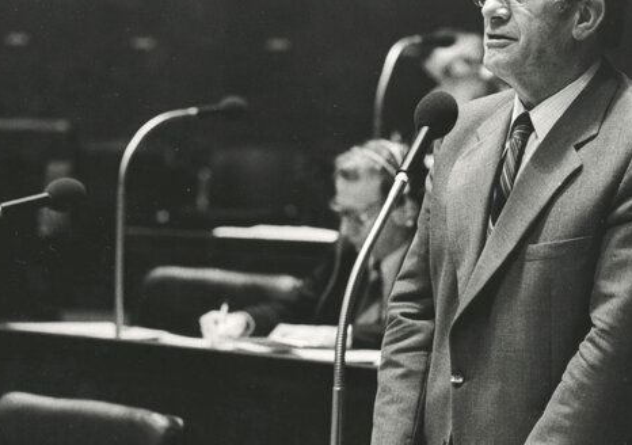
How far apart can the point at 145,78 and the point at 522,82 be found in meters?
14.3

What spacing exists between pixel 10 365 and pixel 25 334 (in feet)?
0.47

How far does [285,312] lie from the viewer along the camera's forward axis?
30.2ft

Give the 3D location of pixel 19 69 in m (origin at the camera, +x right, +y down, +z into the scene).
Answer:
(-1.85, -0.95, 17.91)

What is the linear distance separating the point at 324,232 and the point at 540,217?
26.8 ft

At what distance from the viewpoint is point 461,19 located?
54.8 ft

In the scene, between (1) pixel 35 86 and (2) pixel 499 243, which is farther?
(1) pixel 35 86

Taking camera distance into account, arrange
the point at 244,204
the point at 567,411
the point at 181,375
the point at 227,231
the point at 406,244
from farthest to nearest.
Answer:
the point at 244,204 > the point at 227,231 > the point at 406,244 > the point at 181,375 > the point at 567,411

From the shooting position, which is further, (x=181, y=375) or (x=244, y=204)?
(x=244, y=204)

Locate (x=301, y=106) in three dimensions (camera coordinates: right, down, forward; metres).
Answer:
(-0.09, -0.73, 18.12)

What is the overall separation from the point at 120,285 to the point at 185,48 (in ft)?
30.1

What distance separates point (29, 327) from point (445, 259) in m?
3.98

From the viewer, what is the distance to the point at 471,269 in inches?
149

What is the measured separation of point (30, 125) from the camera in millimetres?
16918

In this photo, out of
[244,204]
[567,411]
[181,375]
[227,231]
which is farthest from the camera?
[244,204]

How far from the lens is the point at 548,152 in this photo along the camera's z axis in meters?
3.72

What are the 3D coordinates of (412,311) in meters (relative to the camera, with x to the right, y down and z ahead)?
(0.14, 0.13, 4.07)

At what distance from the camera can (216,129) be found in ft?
60.9

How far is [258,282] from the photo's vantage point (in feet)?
31.2

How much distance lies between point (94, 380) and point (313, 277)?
201cm

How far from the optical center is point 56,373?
295 inches

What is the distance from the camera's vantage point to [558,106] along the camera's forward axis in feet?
12.5

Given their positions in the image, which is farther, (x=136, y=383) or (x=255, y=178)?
(x=255, y=178)
